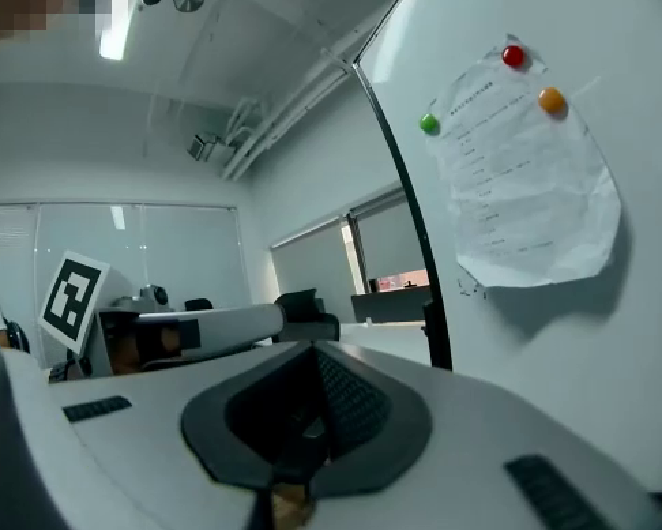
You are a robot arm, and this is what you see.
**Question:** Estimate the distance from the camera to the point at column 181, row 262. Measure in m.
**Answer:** about 1.89 m

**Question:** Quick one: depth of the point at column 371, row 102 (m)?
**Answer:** about 0.36 m

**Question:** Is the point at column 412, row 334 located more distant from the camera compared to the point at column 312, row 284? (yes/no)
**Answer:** no

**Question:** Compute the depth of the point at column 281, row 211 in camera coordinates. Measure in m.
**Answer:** about 2.24 m

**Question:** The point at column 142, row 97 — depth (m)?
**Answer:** about 1.44 m

